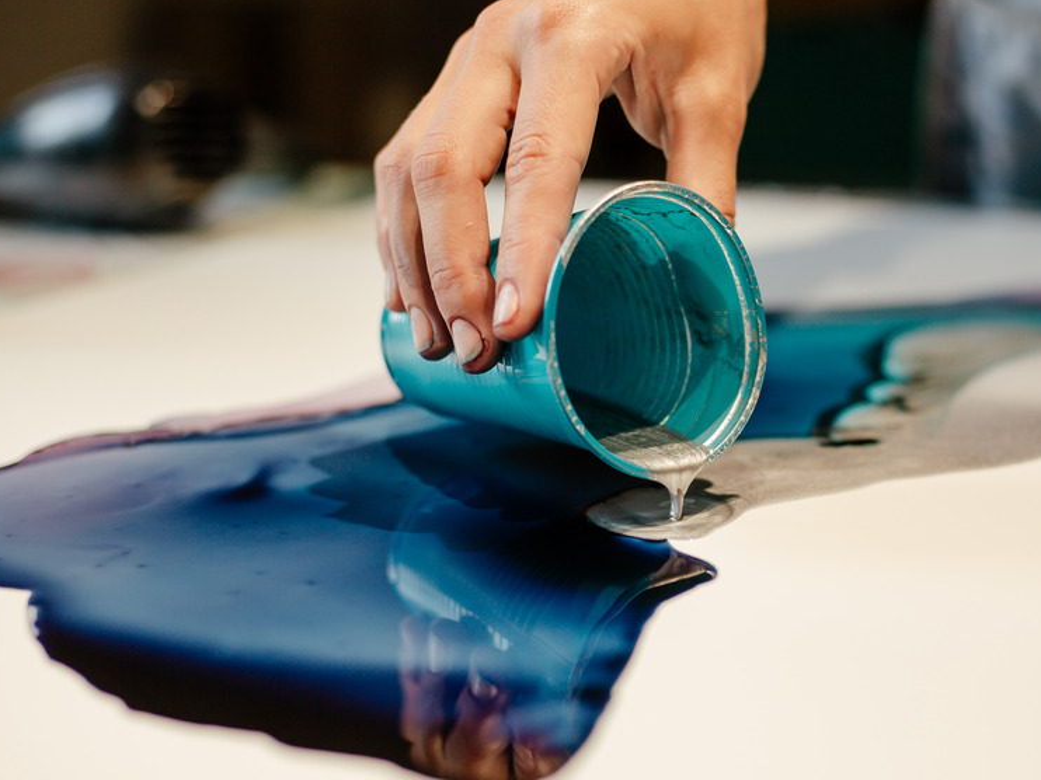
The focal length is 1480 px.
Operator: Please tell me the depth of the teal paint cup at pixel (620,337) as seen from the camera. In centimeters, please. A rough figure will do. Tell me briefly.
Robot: Looks like 40 centimetres.
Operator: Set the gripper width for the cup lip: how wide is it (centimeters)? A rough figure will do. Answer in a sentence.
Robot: My estimate is 7 centimetres.
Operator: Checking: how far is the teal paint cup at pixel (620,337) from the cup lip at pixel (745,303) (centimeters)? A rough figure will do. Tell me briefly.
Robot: Close to 6 centimetres.
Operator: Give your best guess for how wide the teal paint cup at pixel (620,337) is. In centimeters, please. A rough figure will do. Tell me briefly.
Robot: Close to 7 centimetres.
